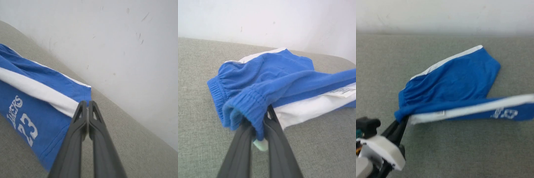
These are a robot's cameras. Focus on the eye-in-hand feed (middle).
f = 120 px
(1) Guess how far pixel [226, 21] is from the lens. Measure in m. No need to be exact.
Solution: 0.43
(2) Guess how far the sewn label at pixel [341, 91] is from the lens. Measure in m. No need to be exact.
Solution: 0.14
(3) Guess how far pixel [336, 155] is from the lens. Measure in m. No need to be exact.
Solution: 0.20
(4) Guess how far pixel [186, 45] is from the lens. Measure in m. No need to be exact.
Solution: 0.28
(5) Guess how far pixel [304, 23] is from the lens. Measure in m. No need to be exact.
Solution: 0.52
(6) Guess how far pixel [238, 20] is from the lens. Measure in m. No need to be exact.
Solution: 0.43
